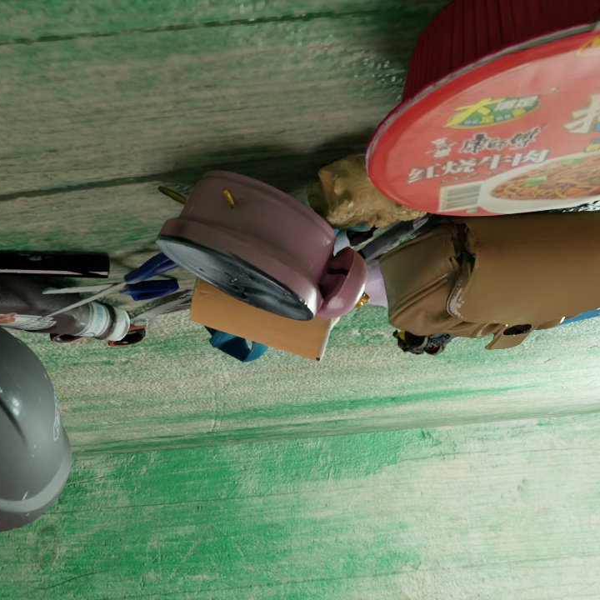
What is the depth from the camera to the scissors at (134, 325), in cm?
86.3
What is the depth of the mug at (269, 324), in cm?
68.2
